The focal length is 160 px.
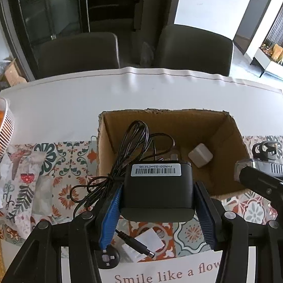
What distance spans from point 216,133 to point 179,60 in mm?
504

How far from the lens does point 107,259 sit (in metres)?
0.237

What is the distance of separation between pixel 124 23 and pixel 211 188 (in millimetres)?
3077

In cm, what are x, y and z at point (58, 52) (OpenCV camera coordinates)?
(-34.1, -35.6, 49.0)

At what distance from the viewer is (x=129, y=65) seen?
1616 mm

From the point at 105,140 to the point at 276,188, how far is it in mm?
243

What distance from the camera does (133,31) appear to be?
1.294 meters

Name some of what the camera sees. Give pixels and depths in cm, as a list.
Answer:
- black power adapter [158, 189]: 10.2 cm

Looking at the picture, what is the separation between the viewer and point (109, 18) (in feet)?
7.599

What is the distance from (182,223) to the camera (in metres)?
0.298

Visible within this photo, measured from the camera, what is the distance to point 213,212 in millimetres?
75

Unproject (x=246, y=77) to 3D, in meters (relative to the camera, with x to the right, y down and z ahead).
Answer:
(1.542, -0.983, 1.817)

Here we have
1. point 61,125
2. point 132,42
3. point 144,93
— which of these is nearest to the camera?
point 61,125

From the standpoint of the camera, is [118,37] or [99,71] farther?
[118,37]

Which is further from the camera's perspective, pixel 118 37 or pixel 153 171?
pixel 118 37

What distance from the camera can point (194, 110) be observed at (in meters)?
0.249

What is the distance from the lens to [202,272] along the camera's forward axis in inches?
9.41

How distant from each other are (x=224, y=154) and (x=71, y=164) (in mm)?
349
